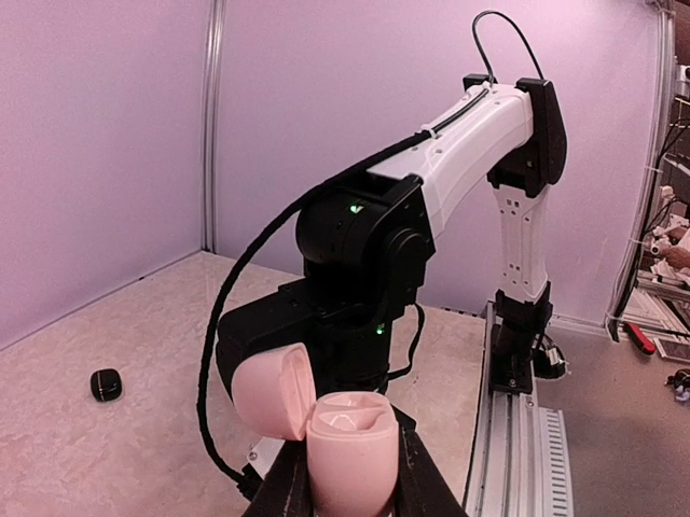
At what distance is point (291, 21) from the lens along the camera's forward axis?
2.458ft

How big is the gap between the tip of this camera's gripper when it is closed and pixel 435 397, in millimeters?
448

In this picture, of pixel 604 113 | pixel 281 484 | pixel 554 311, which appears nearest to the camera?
pixel 281 484

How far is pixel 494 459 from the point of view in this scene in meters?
0.386

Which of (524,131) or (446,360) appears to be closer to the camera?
(524,131)

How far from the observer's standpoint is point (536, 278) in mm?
484

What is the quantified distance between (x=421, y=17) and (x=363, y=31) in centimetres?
12.5

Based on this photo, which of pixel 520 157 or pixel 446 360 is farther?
pixel 446 360

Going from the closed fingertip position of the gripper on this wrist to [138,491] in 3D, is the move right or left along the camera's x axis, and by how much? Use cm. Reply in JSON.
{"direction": "left", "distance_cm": 21.6}

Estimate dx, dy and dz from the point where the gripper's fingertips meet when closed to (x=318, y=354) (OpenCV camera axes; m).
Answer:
(-0.019, 0.011, 0.147)

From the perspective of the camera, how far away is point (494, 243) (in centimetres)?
76.0

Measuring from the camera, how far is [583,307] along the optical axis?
723mm

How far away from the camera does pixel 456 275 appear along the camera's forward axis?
812mm

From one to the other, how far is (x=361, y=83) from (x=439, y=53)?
0.578 ft

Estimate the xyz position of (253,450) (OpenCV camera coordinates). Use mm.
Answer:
(-73, 151, 269)

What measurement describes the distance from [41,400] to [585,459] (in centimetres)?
72.6

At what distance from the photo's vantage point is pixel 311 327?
0.745ft

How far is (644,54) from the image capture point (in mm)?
514

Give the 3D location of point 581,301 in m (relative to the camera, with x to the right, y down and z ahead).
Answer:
(0.514, 0.090, 0.721)

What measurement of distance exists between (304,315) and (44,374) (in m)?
0.487

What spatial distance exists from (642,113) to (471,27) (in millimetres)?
386

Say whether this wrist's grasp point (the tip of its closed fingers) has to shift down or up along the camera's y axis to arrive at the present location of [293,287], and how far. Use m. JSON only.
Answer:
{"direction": "up", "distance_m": 0.032}

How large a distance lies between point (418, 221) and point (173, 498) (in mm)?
352

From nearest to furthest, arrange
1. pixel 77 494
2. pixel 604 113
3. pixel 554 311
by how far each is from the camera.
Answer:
pixel 77 494
pixel 604 113
pixel 554 311

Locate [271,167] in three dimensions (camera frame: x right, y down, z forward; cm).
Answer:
(-18.0, -22.1, 88.6)

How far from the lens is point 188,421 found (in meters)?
0.411
